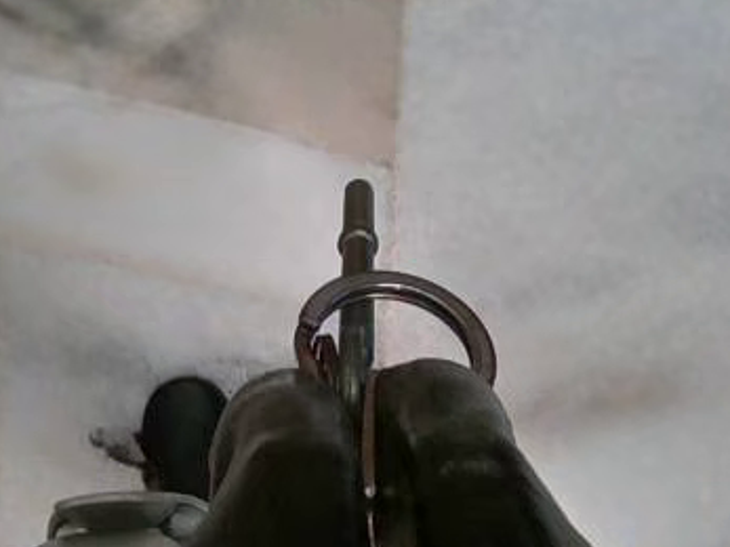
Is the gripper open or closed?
The gripper looks closed, with its fingers nearly together around a thin item.
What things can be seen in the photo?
Dark gripper fingers, a metal ring, a thin rod-like piece, a dark rounded object, a pale stone-like surface
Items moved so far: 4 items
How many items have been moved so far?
4 items
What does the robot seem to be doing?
It seems to be picking up or carrying what looks like a key on a ring.
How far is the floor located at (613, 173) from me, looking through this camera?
68.4 cm
